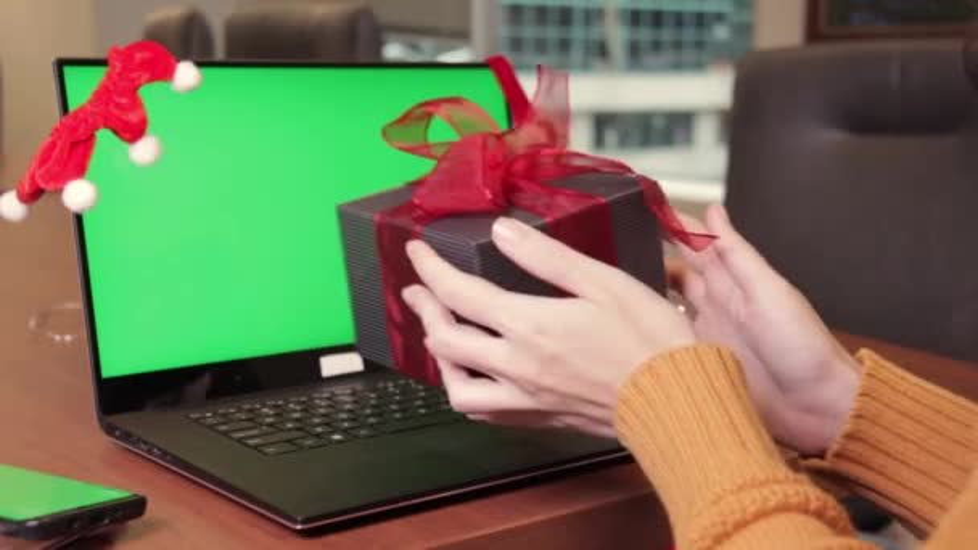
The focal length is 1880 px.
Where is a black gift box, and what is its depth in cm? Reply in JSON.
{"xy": [481, 248], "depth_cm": 96.0}
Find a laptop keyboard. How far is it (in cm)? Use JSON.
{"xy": [330, 417], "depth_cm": 110.4}
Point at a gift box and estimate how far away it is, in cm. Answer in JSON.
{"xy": [491, 193], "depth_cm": 99.1}
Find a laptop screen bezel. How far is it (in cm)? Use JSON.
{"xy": [192, 373], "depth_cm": 114.0}
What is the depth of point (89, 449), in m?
1.071
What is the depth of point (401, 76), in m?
1.271
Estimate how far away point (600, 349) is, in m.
0.949
